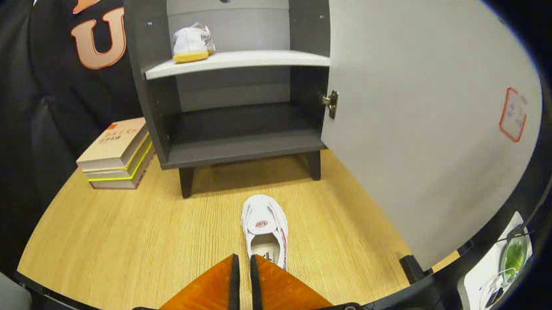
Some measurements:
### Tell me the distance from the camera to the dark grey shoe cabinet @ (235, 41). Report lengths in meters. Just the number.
0.529

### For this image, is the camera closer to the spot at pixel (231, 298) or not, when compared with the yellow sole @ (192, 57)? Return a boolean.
True

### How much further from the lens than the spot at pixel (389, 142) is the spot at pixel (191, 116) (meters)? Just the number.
0.315

